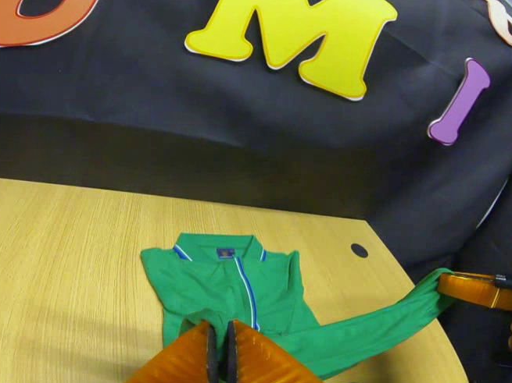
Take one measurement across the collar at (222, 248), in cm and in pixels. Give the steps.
Physical size ~ 16.7 cm
Edge pixels: (173, 247), (264, 250)
Apparent size = sqrt((264 - 173)**2 + (250 - 247)**2) = 91 px
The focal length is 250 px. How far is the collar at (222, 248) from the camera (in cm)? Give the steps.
Distance = focal length * physical size / apparent size = 250 * 16.7 / 91 = 45.9 cm
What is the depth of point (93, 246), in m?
0.376
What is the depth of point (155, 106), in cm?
35.6
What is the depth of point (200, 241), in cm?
45.3
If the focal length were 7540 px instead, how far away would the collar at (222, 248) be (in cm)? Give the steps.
Distance = focal length * physical size / apparent size = 7540 * 16.7 / 91 = 1383.7 cm
